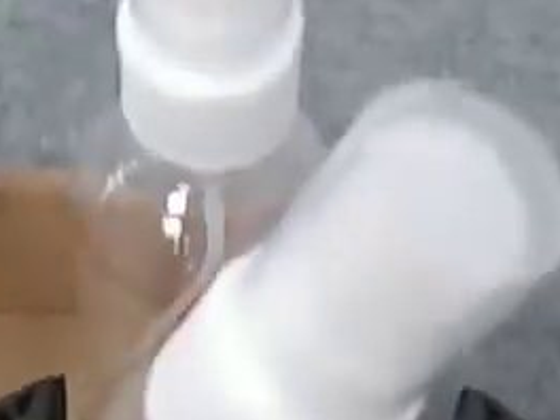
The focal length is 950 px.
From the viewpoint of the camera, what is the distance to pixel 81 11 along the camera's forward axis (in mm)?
314

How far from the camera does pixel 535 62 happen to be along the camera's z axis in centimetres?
29.3

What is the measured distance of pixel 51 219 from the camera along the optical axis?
23.2 centimetres

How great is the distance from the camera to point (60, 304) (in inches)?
10.05

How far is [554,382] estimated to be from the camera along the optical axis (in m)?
0.24

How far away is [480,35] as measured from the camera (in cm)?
29.9

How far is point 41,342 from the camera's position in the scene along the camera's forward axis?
0.834 feet

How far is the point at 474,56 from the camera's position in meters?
0.29

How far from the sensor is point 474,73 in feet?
0.96
